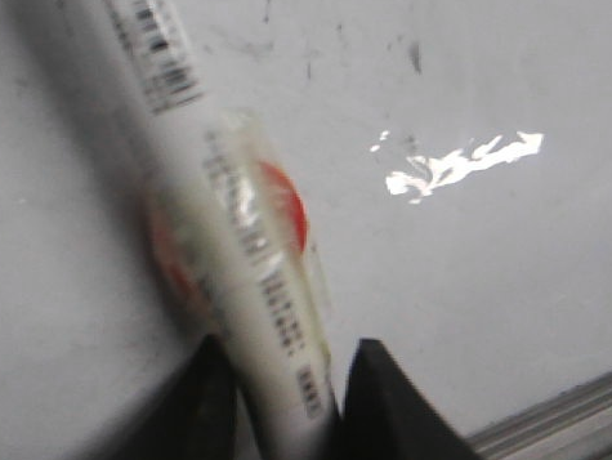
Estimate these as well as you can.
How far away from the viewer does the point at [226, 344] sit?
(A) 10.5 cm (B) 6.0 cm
A
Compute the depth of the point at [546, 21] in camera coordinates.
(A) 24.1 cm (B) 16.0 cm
B
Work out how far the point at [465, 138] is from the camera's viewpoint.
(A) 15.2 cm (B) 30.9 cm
A
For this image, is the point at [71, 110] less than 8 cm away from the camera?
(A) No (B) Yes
A
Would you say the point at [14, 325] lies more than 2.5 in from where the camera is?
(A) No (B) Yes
B
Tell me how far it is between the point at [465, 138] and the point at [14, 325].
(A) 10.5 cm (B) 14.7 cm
A
